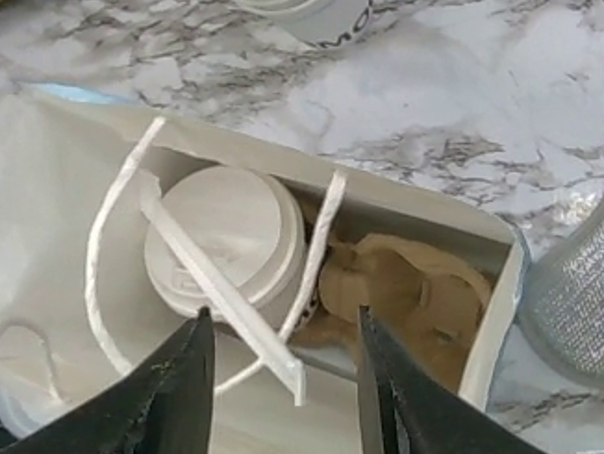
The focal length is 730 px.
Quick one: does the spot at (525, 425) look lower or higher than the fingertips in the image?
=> Lower.
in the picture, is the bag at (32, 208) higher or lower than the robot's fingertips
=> Higher.
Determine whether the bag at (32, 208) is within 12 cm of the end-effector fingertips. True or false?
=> False.
